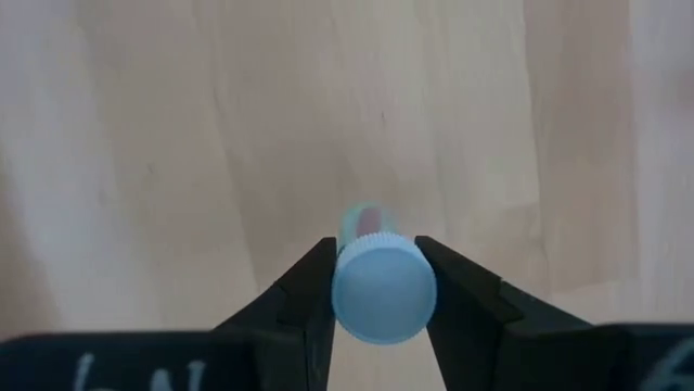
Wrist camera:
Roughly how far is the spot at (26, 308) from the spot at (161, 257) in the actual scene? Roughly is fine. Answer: 7 cm
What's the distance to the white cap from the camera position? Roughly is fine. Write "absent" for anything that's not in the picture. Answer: 8 cm
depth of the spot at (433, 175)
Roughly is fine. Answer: 16 cm
